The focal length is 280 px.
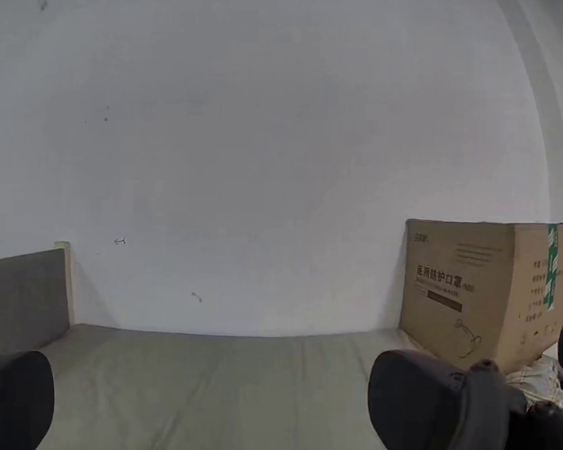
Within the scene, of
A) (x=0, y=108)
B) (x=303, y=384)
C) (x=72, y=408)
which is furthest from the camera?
(x=0, y=108)

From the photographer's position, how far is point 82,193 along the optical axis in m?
0.982

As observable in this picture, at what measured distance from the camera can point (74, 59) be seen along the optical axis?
0.943m

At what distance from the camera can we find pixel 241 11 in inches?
41.92

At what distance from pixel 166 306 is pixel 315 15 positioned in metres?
1.506

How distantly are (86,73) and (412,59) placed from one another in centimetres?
160.3

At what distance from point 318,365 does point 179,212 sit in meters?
0.774

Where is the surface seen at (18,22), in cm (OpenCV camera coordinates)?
(-148.3, -126.6, 84.2)

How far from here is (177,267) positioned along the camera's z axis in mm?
1061

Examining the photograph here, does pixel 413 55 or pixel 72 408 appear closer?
pixel 72 408

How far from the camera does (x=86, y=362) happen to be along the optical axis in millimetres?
687

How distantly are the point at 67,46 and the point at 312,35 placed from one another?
123.2cm

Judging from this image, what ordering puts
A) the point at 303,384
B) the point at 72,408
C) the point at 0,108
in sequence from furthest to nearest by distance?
1. the point at 0,108
2. the point at 303,384
3. the point at 72,408

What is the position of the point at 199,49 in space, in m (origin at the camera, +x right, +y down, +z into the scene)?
(-0.325, -0.784, 1.044)

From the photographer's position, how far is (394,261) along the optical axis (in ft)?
3.962

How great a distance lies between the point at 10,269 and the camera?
58.7cm

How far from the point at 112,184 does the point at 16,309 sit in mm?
641

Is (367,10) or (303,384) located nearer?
(303,384)

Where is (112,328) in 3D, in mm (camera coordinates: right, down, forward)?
(-706, 461, 998)

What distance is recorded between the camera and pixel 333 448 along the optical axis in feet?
1.596

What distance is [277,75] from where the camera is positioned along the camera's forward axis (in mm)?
1098

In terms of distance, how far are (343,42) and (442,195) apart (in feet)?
2.774

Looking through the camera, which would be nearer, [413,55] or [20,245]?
[20,245]
